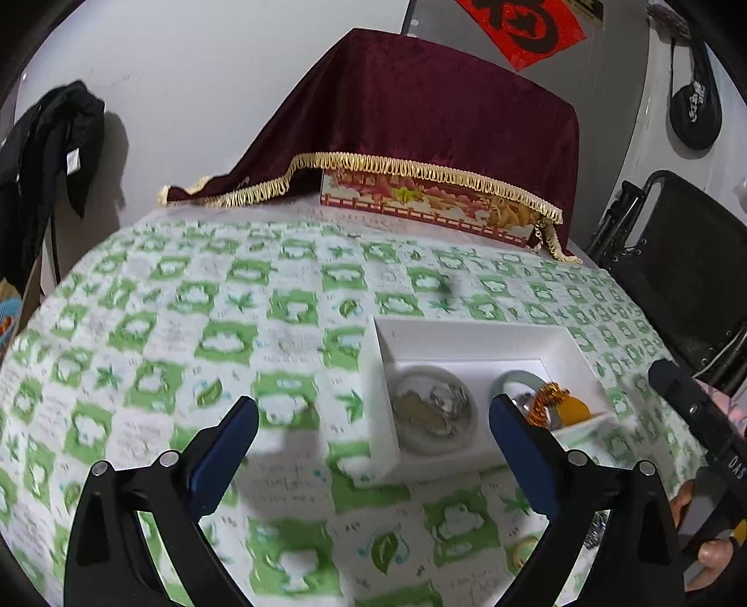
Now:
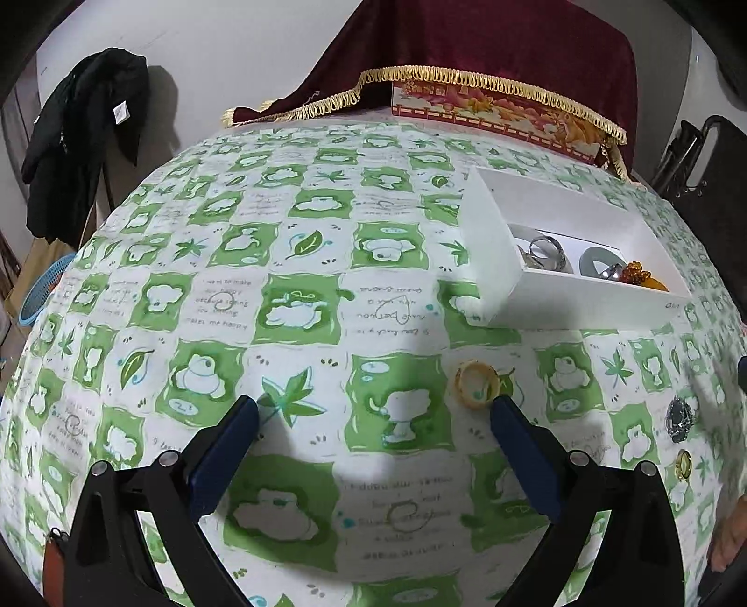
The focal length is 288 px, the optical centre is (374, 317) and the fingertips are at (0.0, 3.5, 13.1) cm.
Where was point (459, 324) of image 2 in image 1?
[346, 488]
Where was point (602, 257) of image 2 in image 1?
[516, 378]
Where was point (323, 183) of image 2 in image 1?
[230, 313]
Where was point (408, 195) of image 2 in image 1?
[312, 331]
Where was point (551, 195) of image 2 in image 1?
[457, 332]
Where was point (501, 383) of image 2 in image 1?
[385, 541]
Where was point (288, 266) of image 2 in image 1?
[191, 419]
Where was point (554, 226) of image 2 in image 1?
[464, 354]
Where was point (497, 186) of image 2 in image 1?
[397, 329]
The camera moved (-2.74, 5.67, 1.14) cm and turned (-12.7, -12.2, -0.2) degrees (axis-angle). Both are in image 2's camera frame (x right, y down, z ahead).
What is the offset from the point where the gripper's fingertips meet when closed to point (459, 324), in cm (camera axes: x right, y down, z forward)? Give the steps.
Match in image 1: (346, 488)
Lens distortion: too large to triangulate
Estimated depth: about 14.1 cm
Right of the camera = (x - centre x) * depth / focal length = (459 - 374) * 14.1 / 288 = 4.2 cm
Down from the camera = (y - centre y) * depth / focal length = (324 - 317) * 14.1 / 288 = 0.3 cm
Offset = (right, down, depth) - fingertips = (4.2, 0.3, 14.1) - (0.0, 3.5, 13.1) = (4.2, -3.2, 1.0) cm
Is that point where the fingertips would close? no
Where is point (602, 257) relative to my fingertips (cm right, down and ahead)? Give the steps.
Match in image 1: (516, 378)
Lens distortion: too large to triangulate
Estimated depth: about 17.7 cm
Right of the camera: about 18.6 cm
Down from the camera: about -4.9 cm
Offset = (right, down, depth) - fingertips = (18.6, -4.9, 17.7) - (0.0, 3.5, 13.1) = (18.6, -8.4, 4.6) cm
Is that point where the fingertips would close? no
